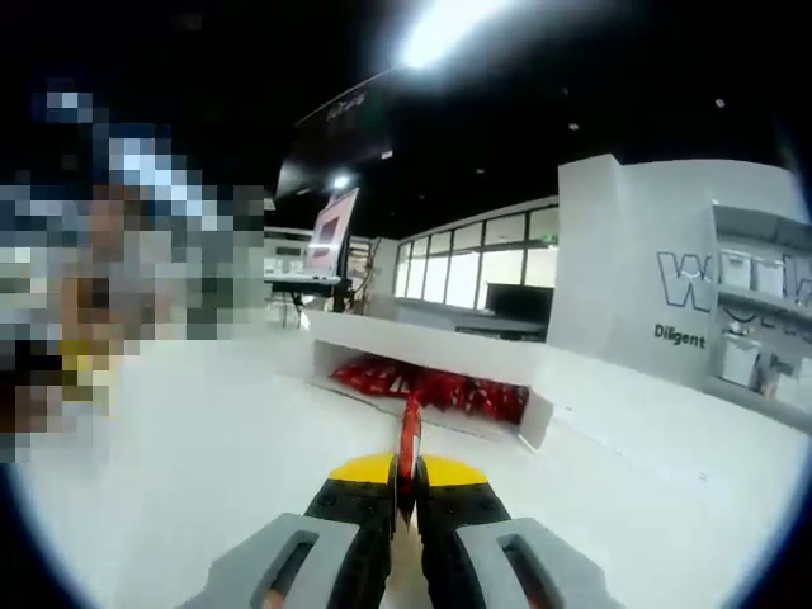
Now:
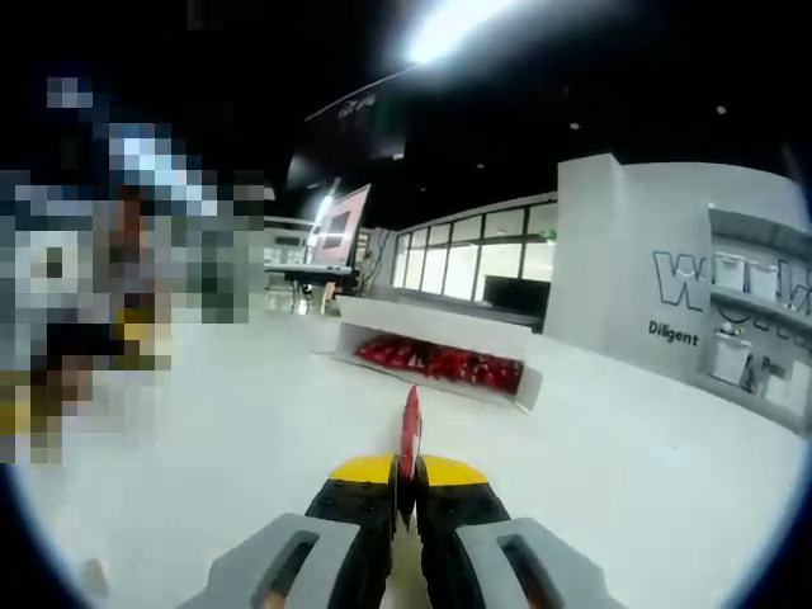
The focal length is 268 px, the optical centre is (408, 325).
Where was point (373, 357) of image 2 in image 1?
[351, 380]
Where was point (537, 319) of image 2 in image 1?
[540, 326]
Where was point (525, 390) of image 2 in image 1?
[531, 421]
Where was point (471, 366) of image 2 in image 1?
[465, 391]
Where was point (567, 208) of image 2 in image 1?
[569, 211]
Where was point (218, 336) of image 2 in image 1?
[192, 354]
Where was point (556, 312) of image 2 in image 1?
[559, 319]
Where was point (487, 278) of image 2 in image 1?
[490, 285]
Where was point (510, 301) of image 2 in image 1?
[513, 308]
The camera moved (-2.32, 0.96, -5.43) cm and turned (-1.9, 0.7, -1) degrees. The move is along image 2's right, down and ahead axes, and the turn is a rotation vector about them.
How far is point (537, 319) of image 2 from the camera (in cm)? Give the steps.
In image 1: (540, 326)
Lens distortion: too large to triangulate
Depth ~ 265.7 cm
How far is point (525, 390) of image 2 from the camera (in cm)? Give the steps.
In image 1: (531, 421)
Lens distortion: too large to triangulate
Depth ~ 27.0 cm
